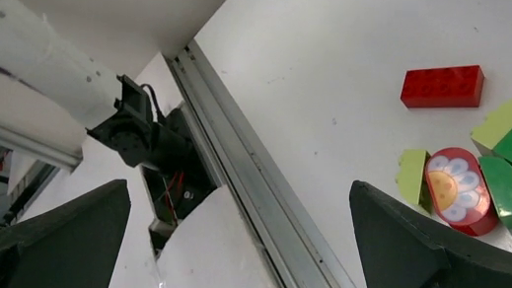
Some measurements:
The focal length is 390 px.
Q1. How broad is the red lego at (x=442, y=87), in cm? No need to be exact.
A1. My estimate is 4 centimetres.

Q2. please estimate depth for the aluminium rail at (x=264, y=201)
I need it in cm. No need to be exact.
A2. The depth is 45 centimetres.

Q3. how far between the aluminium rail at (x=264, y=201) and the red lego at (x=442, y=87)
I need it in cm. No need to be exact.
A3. My estimate is 22 centimetres.

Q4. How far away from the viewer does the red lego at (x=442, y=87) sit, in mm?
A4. About 336 millimetres from the camera.

